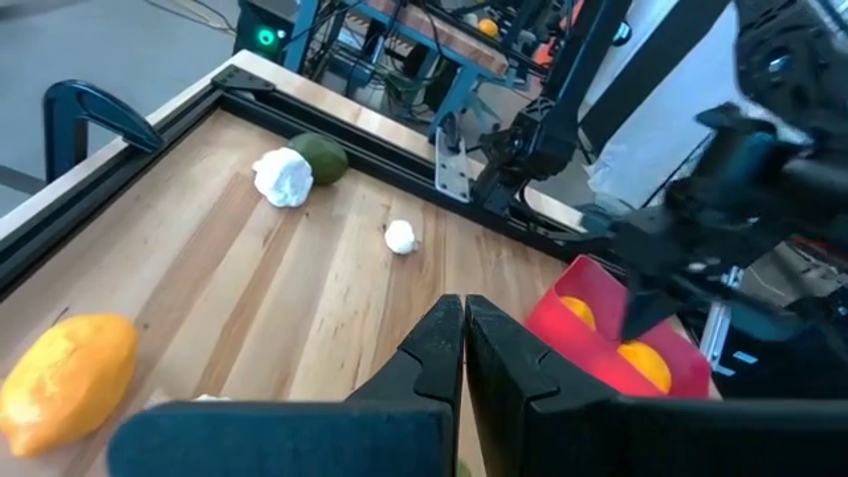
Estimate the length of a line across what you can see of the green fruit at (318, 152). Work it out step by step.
True size ≈ 5.9 cm
Opposite edges: (304, 134), (338, 178)
Apparent size = √((338 − 304)² + (178 − 134)²) = 56 px
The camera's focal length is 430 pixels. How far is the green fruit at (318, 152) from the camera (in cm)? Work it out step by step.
Distance from the camera = focal length × true size ÷ apparent size = 430 × 5.9 ÷ 56 = 45.3 cm
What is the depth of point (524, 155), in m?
0.520
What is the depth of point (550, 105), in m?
0.503
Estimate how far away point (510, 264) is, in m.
0.561
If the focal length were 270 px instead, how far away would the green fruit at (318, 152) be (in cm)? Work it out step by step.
Distance from the camera = focal length × true size ÷ apparent size = 270 × 5.9 ÷ 56 = 28.4 cm
